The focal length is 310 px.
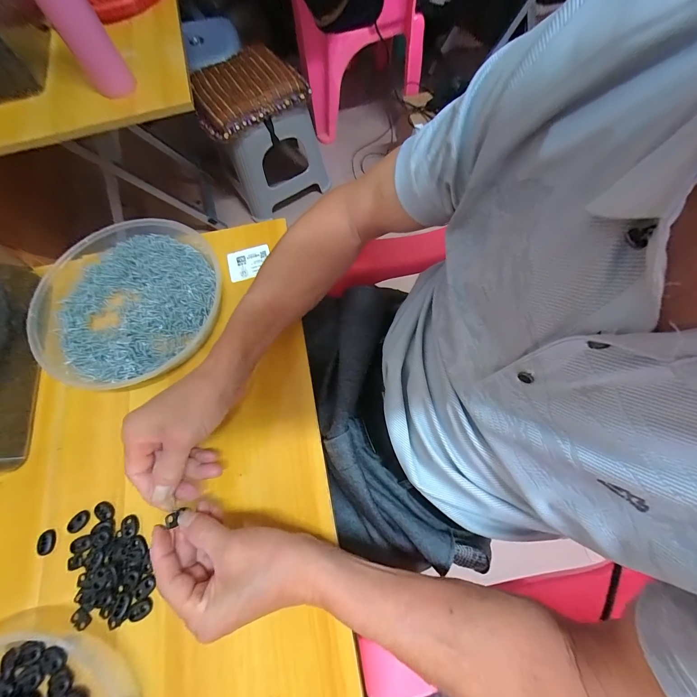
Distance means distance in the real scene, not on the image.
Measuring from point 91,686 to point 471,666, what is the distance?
331 millimetres

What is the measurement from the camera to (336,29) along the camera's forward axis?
91.0 cm

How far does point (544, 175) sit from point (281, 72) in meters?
0.935

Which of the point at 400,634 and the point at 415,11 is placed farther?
the point at 415,11

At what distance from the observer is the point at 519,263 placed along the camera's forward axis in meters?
0.210

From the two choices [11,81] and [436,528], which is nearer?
[436,528]

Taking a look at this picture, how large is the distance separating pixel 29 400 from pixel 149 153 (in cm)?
90.1

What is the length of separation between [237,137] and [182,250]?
58.5 cm

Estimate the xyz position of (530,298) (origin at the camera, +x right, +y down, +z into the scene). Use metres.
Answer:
(0.120, -0.033, 0.204)

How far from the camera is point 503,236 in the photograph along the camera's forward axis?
22.9 cm

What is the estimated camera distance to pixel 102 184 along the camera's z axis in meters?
0.790

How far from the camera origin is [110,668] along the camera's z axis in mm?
280

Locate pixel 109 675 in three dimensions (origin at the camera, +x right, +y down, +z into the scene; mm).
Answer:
(-215, 294, 279)

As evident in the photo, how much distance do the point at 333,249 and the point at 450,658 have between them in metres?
0.377

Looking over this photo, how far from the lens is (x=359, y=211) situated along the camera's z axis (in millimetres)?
337

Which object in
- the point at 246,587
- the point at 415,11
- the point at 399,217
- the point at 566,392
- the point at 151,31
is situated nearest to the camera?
the point at 566,392

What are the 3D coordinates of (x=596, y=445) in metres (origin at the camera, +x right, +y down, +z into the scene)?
(0.148, 0.058, 0.185)

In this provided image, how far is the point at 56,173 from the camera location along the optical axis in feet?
2.415

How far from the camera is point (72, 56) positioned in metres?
0.546

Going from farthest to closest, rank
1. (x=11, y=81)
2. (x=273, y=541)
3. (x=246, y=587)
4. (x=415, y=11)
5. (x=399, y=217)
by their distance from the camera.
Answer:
(x=415, y=11)
(x=11, y=81)
(x=399, y=217)
(x=273, y=541)
(x=246, y=587)

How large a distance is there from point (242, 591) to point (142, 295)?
1.182 ft

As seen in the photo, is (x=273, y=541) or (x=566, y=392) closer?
(x=566, y=392)

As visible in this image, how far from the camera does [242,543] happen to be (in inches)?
9.77
